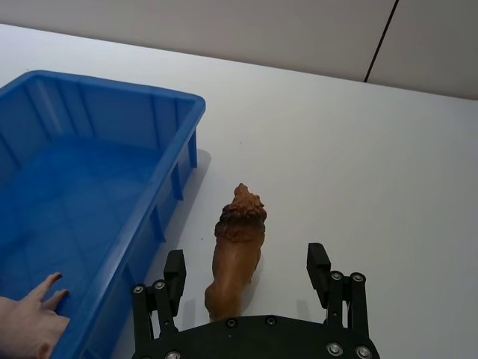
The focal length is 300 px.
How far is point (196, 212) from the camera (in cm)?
27.4
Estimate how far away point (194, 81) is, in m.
0.441
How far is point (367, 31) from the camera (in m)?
0.443
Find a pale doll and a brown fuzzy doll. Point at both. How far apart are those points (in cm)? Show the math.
Pale doll: pixel (26, 318), depth ≈ 16.5 cm
Brown fuzzy doll: pixel (237, 250), depth ≈ 18.6 cm
Offset across the image ≈ 12.4 cm
Depth offset = 18.6 − 16.5 = 2.1 cm
Distance = √(offset across the image² + depth offset²) = √(12.4² + 2.1²) = 12.6 cm
